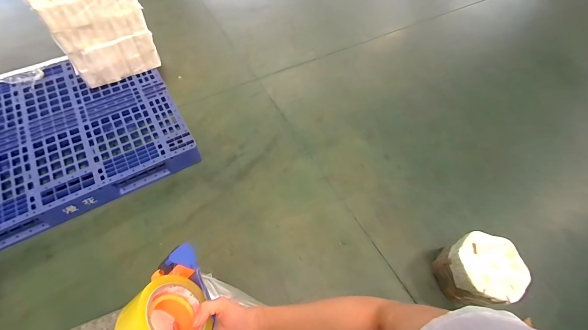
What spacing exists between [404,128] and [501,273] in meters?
1.071

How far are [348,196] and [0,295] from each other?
1.614 m

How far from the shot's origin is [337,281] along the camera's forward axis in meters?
1.261

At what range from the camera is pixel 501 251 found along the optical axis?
1.094 m

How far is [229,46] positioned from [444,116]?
166.6 centimetres

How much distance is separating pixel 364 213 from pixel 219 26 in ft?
6.423

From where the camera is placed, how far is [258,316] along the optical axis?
40.3 cm

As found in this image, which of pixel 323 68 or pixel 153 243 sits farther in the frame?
pixel 323 68

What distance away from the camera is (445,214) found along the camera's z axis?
1443mm

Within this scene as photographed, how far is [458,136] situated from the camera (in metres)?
1.697

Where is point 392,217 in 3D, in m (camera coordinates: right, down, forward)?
(0.518, 0.278, 1.474)

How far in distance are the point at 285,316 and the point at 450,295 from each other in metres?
1.082

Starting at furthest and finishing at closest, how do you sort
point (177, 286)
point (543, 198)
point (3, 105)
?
point (3, 105) → point (543, 198) → point (177, 286)

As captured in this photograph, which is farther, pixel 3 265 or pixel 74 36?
pixel 74 36

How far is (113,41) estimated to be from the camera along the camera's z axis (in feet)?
5.317

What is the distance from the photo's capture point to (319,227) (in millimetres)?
1411

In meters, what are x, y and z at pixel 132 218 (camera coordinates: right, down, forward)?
(-0.832, 0.277, 1.436)

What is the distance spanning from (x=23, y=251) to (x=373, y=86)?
210.9 centimetres

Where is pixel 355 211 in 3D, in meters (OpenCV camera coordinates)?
(0.324, 0.249, 1.477)

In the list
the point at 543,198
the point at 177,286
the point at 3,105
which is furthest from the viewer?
the point at 3,105

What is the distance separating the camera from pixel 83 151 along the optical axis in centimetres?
150.7

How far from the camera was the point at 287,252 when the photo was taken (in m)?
1.353

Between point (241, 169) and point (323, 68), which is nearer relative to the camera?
point (241, 169)
